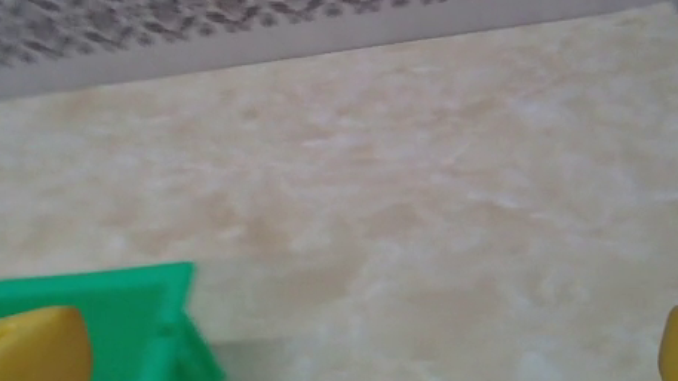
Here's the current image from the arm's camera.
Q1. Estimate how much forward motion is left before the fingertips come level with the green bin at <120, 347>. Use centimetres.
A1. 13.6

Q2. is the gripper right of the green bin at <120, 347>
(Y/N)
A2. Y.

